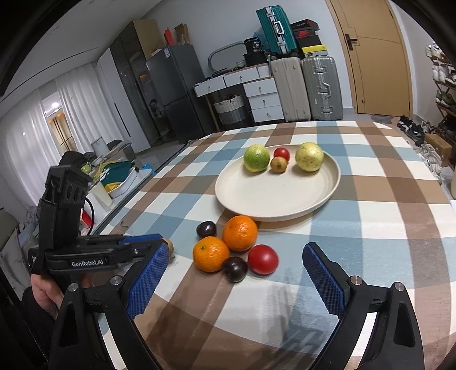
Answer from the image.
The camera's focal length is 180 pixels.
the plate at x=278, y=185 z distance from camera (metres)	0.27
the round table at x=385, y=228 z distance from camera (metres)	0.15
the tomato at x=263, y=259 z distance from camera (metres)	0.16
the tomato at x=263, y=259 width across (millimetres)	31
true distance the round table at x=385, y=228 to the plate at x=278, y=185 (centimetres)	17
